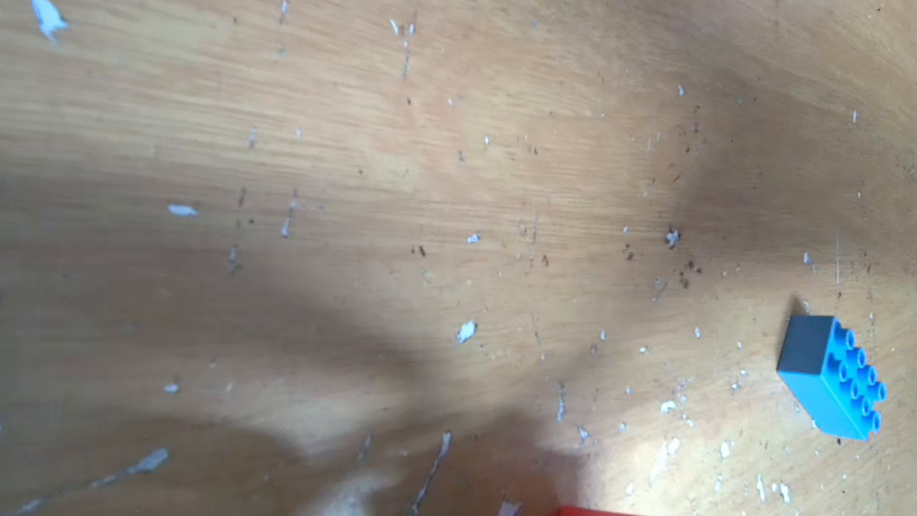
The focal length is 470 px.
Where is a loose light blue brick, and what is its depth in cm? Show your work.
Pixel: (832, 377)
Edges: (789, 317), (874, 433)
Size in pixels = sqrt((874 - 789)^2 + (433 - 317)^2) = 144 px
Real size: about 7.1 cm
Distance = focal length * real size / size in pixels = 470 * 7.1 / 144 = 23.2 cm
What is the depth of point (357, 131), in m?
0.117
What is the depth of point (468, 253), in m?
0.133
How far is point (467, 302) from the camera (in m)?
0.133
